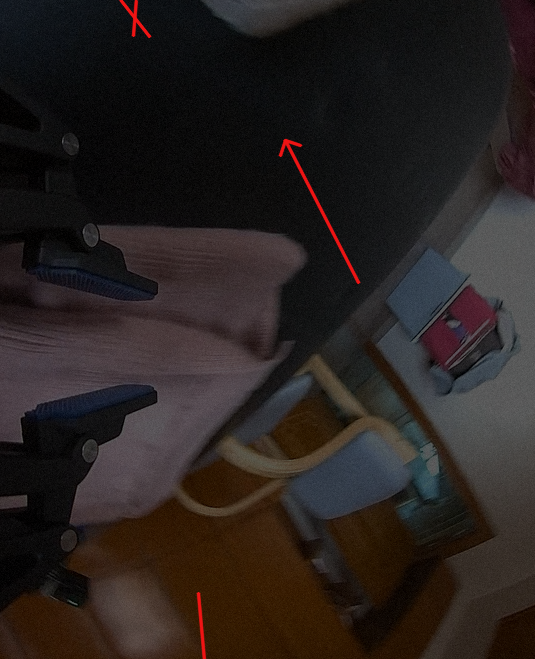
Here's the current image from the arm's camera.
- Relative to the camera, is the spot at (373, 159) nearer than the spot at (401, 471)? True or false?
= true
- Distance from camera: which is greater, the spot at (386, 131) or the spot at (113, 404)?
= spot at (386, 131)
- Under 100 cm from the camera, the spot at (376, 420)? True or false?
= true
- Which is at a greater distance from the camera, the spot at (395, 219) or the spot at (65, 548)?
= spot at (395, 219)
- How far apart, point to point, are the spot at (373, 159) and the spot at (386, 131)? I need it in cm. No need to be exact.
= 2
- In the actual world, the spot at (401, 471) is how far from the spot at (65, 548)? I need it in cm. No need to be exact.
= 83
